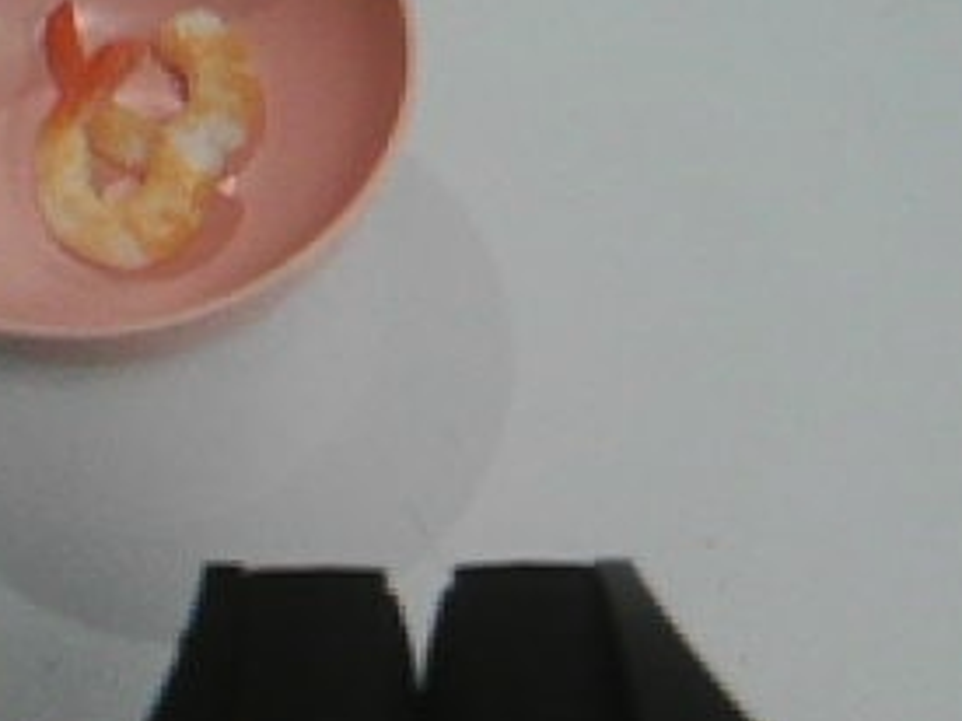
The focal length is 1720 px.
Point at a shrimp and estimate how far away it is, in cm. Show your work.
Location: (138, 218)
Edge pixels: (40, 134), (250, 144)
Apparent size = sqrt((250 - 40)**2 + (144 - 134)**2) = 210 px
Real size ~ 4.8 cm
Depth = focal length * real size / apparent size = 1720 * 4.8 / 210 = 39.3 cm
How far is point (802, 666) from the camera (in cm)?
36.1
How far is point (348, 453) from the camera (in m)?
0.378
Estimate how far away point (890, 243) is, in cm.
41.1
